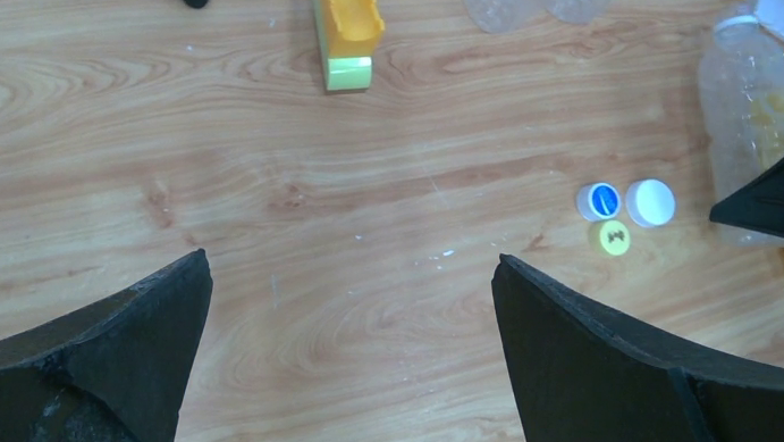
After a horizontal flip (left swapped with right), which half of the image would the yellow cap @ (609, 232) be in, left or right? Answer in JSON. -> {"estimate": "left"}
If a crop mistakenly cut the yellow cap @ (609, 232) out of the photo, which half was removed, right or left? Answer in JSON. -> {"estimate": "right"}
Rotate the picture 90 degrees clockwise: which edge, bottom or top, is the white cap @ (649, 200) now closer to? Answer in JSON. -> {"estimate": "bottom"}
In top-left-origin pixel coordinates, is the y of the yellow cap @ (609, 232) minus the y of the orange-and-green block @ (345, 2) positive or negative? Answer in JSON. -> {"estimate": "positive"}
Ranked by vertical place in the image, with rank 1 nearest the top edge, which of the white cap @ (649, 200) or the orange-and-green block @ (345, 2) has the lower-numbered rank? Answer in JSON. -> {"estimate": "the orange-and-green block"}
Would the orange-and-green block @ (345, 2) have to shift right in the image to move horizontally toward the white cap @ (649, 200)? Answer in JSON. -> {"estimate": "yes"}
